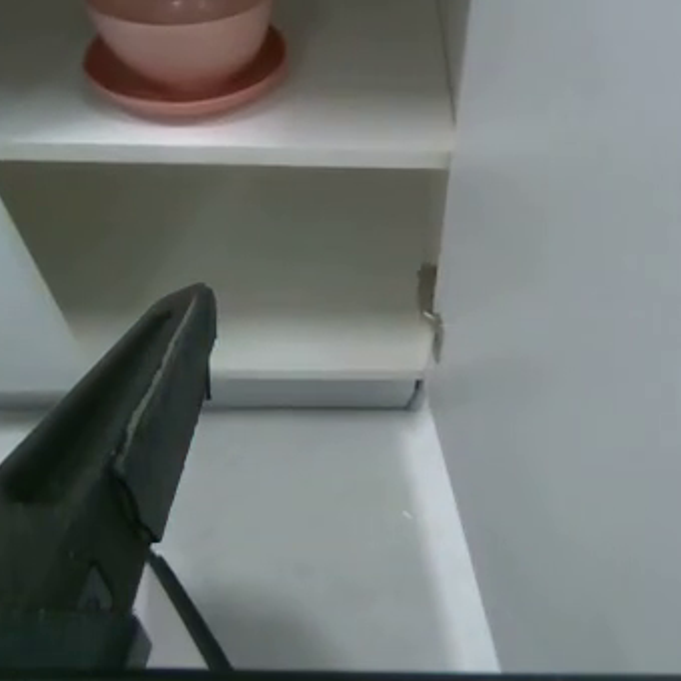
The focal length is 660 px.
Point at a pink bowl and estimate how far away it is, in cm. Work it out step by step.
Location: (187, 55)
Opposite edges: (113, 51), (263, 41)
Apparent size = sqrt((263 - 113)^2 + (51 - 41)^2) = 150 px
Physical size: about 11.4 cm
Distance = focal length * physical size / apparent size = 660 * 11.4 / 150 = 50.2 cm
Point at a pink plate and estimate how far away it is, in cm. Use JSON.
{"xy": [129, 89], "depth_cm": 51.9}
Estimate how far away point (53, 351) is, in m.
0.666
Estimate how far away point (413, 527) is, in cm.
74.0
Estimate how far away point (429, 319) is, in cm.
71.9
